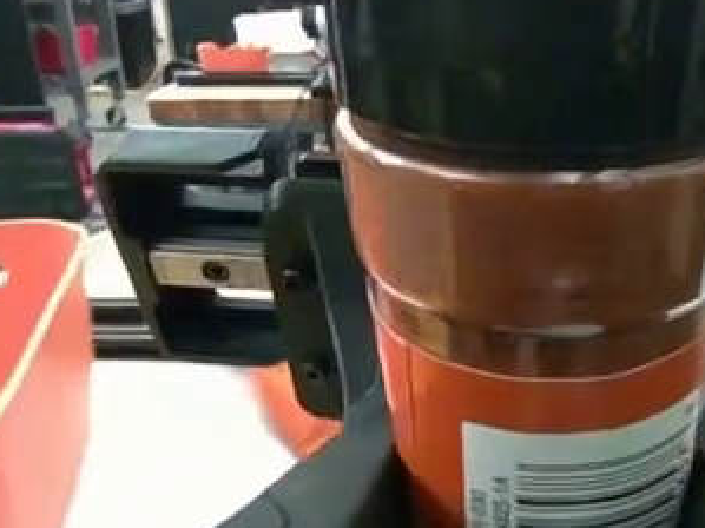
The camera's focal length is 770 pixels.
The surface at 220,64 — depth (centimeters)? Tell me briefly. The camera is 192.4 centimetres from the surface at 220,64.
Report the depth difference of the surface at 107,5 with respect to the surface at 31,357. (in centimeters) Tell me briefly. 404.4 centimetres more distance.
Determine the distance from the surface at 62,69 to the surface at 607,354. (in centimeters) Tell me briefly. I'd say 466.9 centimetres.
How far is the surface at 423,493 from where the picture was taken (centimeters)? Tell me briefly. 8.1 centimetres, roughly.
